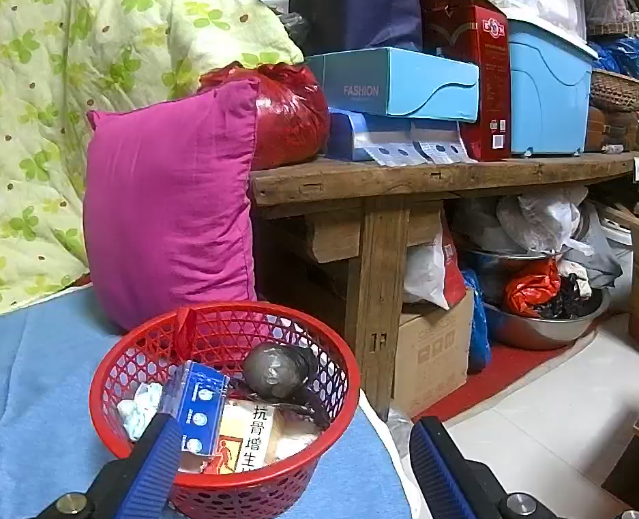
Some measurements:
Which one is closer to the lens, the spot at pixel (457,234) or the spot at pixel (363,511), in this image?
the spot at pixel (363,511)
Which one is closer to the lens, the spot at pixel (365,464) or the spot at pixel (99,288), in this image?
the spot at pixel (365,464)
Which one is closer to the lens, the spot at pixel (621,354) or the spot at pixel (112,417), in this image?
the spot at pixel (112,417)
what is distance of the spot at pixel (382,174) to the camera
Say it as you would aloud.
sixty-one centimetres
